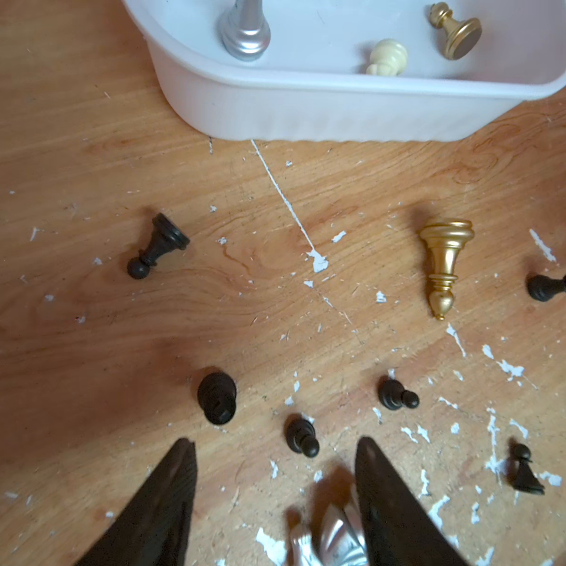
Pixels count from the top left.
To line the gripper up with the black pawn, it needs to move 0.5in right.
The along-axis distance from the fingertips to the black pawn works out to 1.7in.
